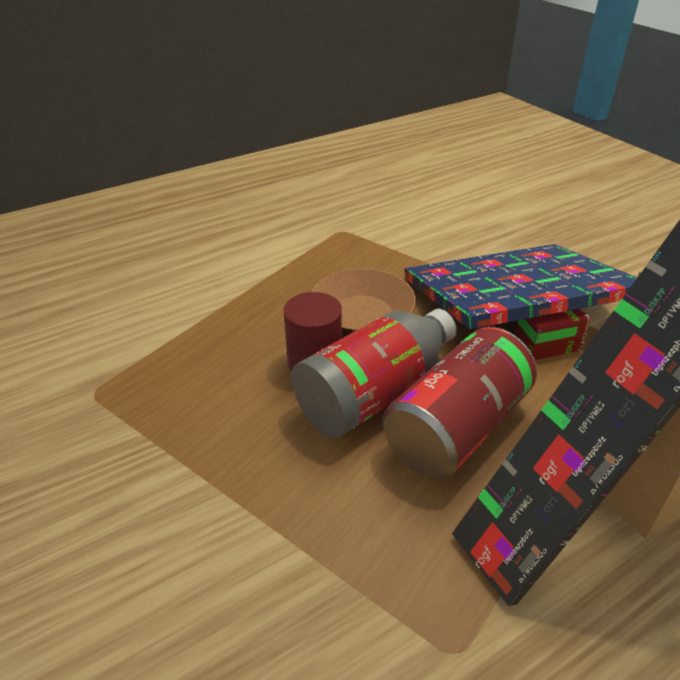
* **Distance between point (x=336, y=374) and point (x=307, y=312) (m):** 0.08
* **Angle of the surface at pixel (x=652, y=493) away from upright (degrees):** 0
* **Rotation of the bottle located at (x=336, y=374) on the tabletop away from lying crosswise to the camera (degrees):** 41
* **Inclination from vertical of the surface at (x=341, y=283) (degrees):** 45
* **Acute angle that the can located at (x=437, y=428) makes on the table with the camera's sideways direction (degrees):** 48
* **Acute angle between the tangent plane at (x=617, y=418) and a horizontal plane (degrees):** 59
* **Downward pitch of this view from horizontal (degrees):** 40
